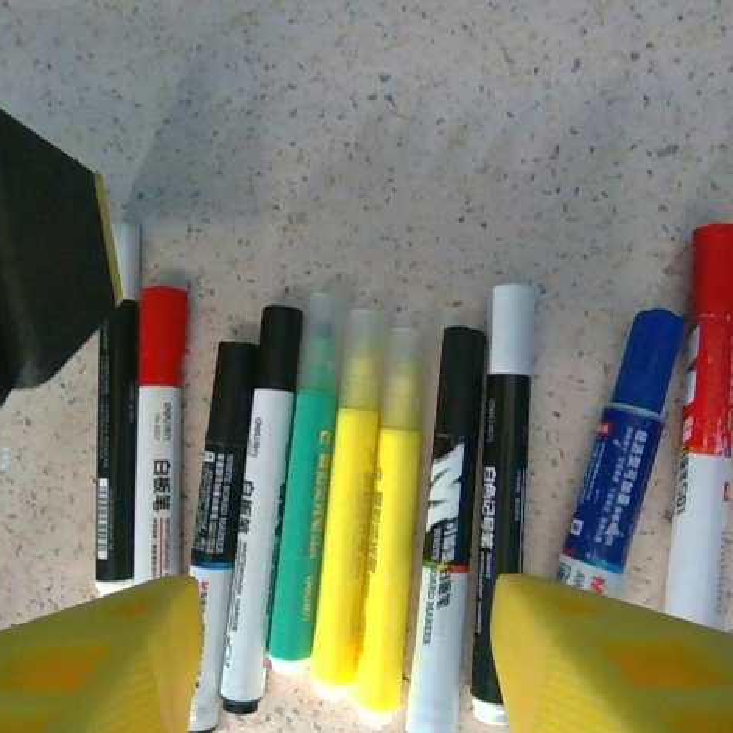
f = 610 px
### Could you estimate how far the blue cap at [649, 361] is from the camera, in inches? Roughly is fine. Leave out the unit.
8

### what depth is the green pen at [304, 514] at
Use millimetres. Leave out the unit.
213

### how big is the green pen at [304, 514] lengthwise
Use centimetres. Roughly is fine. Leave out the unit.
13

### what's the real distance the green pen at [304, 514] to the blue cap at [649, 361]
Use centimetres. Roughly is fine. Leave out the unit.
12

